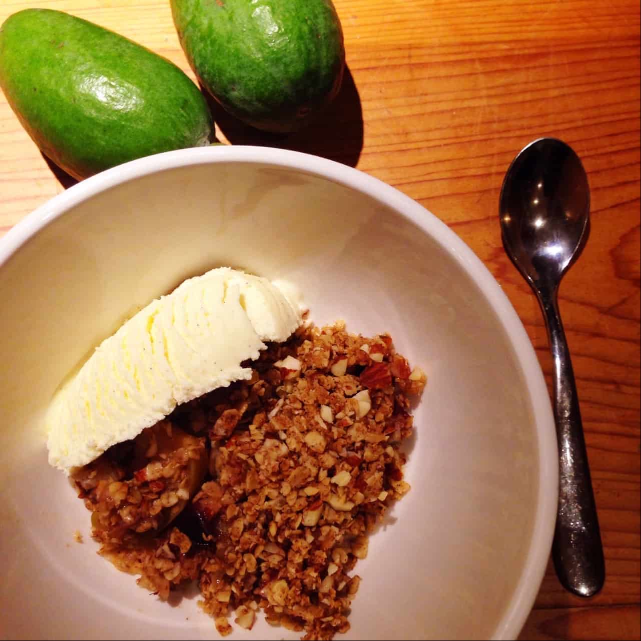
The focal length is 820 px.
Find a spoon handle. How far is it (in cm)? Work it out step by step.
Position in the image: (573, 473)
Edge pixels: (555, 288), (583, 596)
Size in pixels = √((583 − 555)² + (596 − 288)²) = 309 px
Real size ≈ 9.4 cm
Depth = focal length × real size / size in pixels = 820 × 9.4 / 309 = 24.9 cm
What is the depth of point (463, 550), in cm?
23.1
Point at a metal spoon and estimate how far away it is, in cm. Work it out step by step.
Position in the image: (544, 262)
Edge pixels: (538, 141), (586, 596)
Size in pixels = √((586 − 538)² + (596 − 141)²) = 458 px
Real size ≈ 14.7 cm
Depth = focal length × real size / size in pixels = 820 × 14.7 / 458 = 26.3 cm
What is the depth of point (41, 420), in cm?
23.4
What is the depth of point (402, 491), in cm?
24.6
